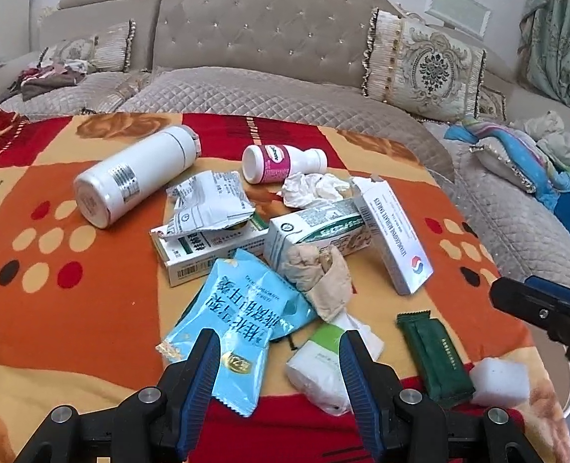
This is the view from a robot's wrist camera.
Q1. Work out whether the spot at pixel (309, 118) or the spot at pixel (227, 243) is the more distant one.
A. the spot at pixel (309, 118)
B. the spot at pixel (227, 243)
A1. A.

Q2. Checking: how far is the spot at pixel (73, 165) from my camera right now?
A. 28.0 inches
B. 53.6 inches
C. 102.7 inches
D. 14.6 inches
A2. D.

Q3. Quick one: depth of the spot at pixel (462, 177)?
A. 200.7 inches
B. 21.7 inches
C. 45.6 inches
D. 95.6 inches
A3. C.

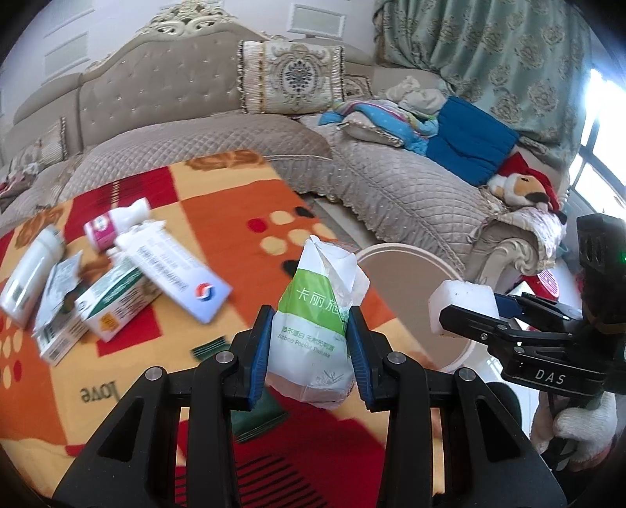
Q4. Work out whether the spot at pixel (432, 281) or the spot at pixel (244, 339) is the more distant one.
A. the spot at pixel (432, 281)
B. the spot at pixel (244, 339)
A4. A.

Q5. Checking: how far is the spot at pixel (311, 167) from my camera right now?
A. 25.8 inches
B. 45.6 inches
A5. B.

Q6. Quick one: depth of the spot at pixel (343, 174)?
A. 44.9 inches
B. 93.5 inches
A6. A.

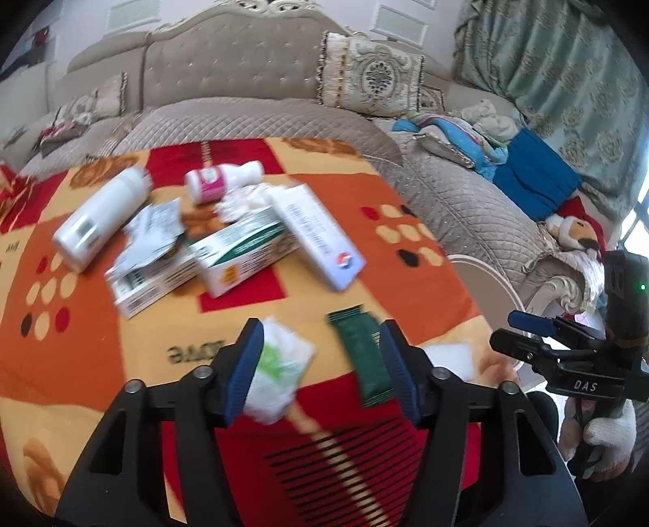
Q7. Work out whether the spot at pixel (180, 97) or the spot at pixel (178, 200) is the more distant one.
A. the spot at pixel (178, 200)
B. the spot at pixel (180, 97)
A7. B.

Q8. Checking: how far is the spot at pixel (159, 196) from my camera right now?
A. 5.9 inches
B. 2.8 inches
C. 12.4 inches
A8. C.

Q9. Quick one: depth of the spot at pixel (396, 158)?
A. 45.1 inches
B. 25.5 inches
C. 14.5 inches
A9. A.

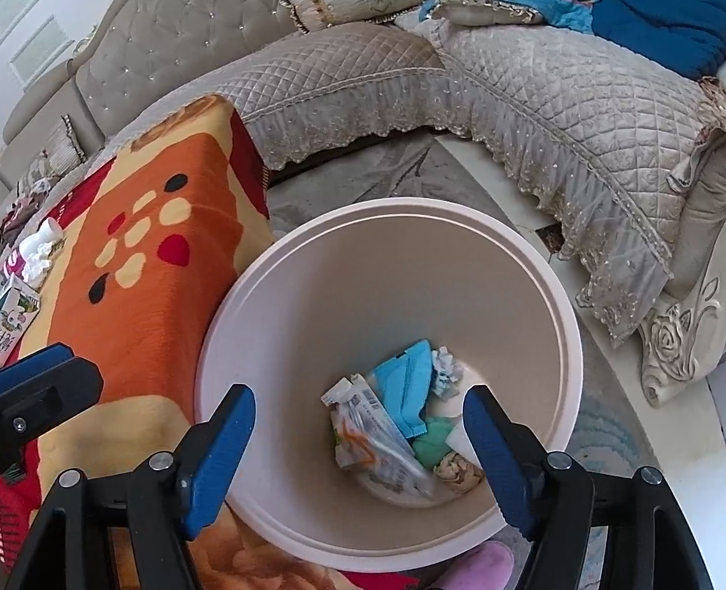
Q10. Work out whether the spot at pixel (605, 174) or the spot at pixel (558, 365) is the more distant one.
A. the spot at pixel (558, 365)
B. the spot at pixel (605, 174)
A10. B.

Q11. Checking: how far is the spot at pixel (367, 86) from my camera right now?
A. 19.1 inches
B. 34.8 inches
A11. B.

Q12. Quick one: depth of the spot at pixel (302, 231)?
A. 19.8 inches
B. 34.9 inches
C. 11.2 inches
A12. C.

